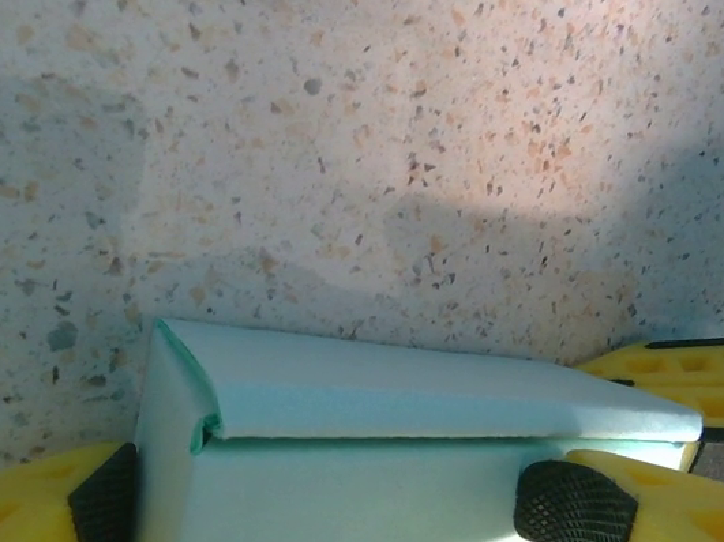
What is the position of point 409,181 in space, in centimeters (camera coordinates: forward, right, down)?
(11.5, 1.0, -1.9)

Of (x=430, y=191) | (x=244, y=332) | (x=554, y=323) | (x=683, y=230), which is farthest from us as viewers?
(x=683, y=230)

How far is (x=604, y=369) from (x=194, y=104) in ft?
0.41

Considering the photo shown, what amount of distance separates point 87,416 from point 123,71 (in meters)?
0.06

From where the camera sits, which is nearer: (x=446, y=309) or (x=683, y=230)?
(x=446, y=309)

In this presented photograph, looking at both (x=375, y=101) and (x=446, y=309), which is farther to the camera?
(x=446, y=309)

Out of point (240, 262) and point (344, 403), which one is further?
point (240, 262)

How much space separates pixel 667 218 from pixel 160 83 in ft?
0.49

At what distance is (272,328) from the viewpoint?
0.11 metres

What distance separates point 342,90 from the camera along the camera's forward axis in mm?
103

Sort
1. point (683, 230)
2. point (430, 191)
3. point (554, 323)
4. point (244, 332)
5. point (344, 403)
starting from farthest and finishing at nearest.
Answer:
point (683, 230) → point (554, 323) → point (430, 191) → point (244, 332) → point (344, 403)

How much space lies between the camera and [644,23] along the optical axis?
0.14 metres

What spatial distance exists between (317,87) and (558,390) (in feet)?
0.25

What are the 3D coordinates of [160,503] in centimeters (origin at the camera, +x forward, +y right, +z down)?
(7.3, -2.9, 3.3)

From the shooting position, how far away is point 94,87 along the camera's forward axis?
82mm

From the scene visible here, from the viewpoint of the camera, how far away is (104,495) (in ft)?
0.26

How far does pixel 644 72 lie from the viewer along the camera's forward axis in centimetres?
14.6

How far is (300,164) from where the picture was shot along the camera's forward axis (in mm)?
102

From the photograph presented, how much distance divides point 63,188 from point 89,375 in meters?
0.03

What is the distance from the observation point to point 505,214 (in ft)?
0.43

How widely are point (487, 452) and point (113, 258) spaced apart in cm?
7.1

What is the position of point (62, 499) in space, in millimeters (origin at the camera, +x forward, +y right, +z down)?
(68, -40, 30)

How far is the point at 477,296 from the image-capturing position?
132mm
